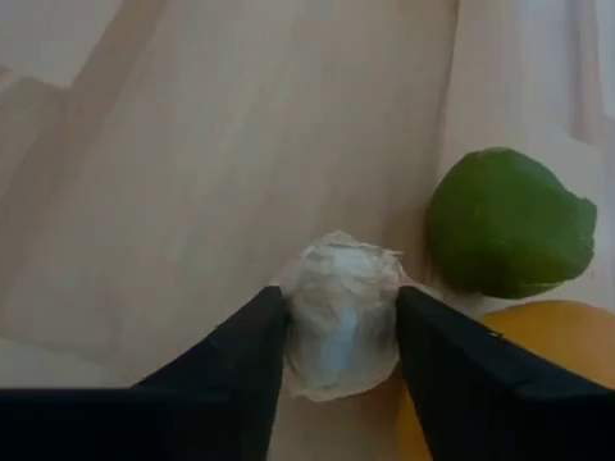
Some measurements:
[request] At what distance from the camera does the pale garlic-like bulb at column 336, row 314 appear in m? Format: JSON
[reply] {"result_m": 0.099}
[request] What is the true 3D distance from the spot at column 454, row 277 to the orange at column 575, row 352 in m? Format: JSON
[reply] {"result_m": 0.047}
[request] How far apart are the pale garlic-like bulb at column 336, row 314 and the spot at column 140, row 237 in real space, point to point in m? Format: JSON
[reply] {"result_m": 0.066}
